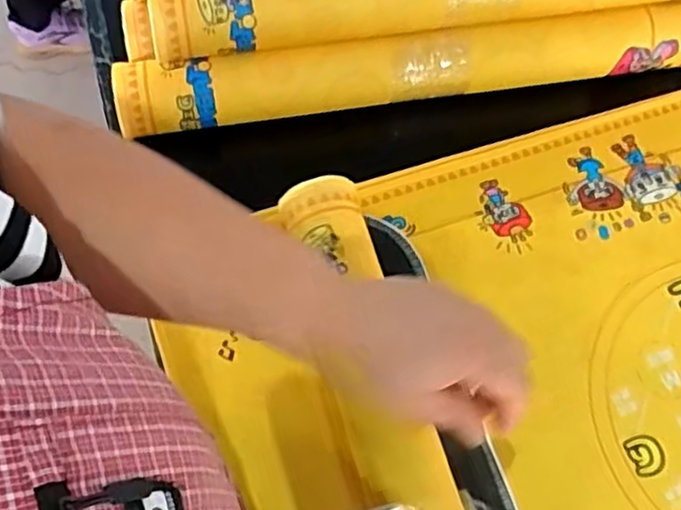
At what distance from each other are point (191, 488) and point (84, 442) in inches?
2.05

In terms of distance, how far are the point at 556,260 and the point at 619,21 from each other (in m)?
0.21

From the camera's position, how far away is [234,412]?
1.572 feet

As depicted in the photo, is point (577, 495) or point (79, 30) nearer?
point (577, 495)

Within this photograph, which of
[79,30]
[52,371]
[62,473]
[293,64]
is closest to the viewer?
[62,473]

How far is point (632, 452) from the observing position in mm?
485

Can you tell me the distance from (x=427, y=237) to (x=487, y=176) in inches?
3.02

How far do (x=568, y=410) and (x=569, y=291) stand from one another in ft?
0.30

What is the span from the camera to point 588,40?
0.59 meters

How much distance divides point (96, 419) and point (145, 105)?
1.208 ft

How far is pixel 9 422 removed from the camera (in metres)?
0.20

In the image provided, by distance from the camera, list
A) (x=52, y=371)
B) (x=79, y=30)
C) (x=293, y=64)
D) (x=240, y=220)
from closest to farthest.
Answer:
(x=52, y=371)
(x=240, y=220)
(x=293, y=64)
(x=79, y=30)

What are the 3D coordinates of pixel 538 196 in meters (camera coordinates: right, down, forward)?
(0.163, -0.049, 0.568)

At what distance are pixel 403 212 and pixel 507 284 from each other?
0.10 meters

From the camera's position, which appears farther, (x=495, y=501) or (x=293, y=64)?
(x=293, y=64)

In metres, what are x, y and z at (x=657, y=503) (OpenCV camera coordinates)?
(0.220, 0.173, 0.472)

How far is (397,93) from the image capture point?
1.923 ft

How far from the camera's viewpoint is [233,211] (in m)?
0.38

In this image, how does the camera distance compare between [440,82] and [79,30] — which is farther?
[79,30]

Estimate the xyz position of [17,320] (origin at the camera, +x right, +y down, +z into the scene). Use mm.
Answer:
(-111, 23, 227)

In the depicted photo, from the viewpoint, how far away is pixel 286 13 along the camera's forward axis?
21.17 inches

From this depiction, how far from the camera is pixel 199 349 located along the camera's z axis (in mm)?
491

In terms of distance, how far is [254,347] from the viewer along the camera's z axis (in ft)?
1.64
